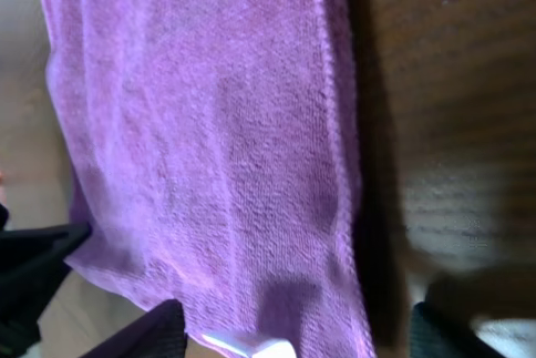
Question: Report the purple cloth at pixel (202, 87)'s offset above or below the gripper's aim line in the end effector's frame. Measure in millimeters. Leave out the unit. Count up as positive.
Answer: 52

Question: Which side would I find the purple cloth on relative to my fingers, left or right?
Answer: left

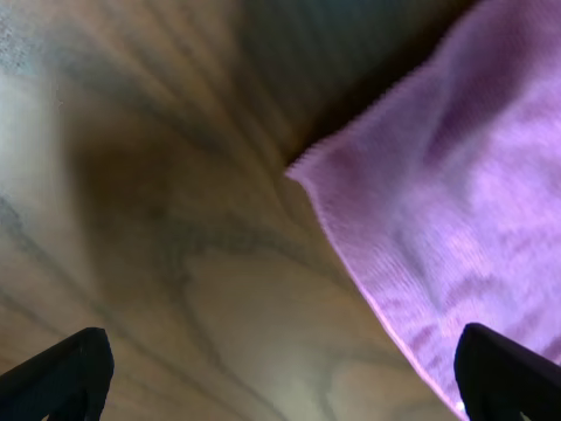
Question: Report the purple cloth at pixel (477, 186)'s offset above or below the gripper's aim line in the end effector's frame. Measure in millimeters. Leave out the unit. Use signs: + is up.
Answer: 5

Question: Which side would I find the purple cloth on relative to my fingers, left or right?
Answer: right

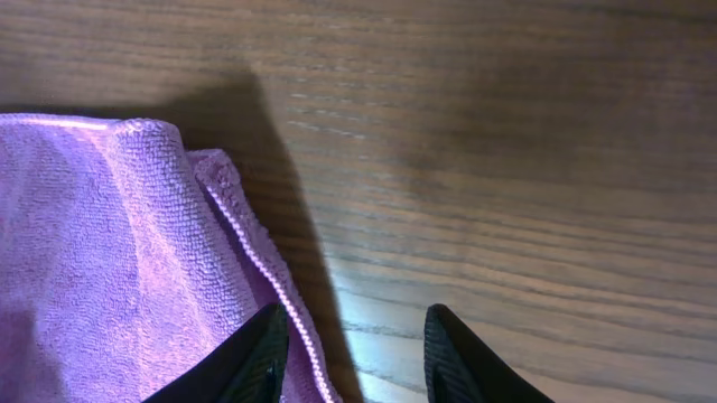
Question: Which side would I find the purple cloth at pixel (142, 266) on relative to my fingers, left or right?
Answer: left

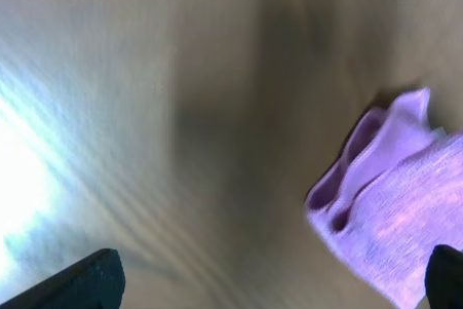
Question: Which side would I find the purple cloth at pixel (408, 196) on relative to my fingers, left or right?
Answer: right

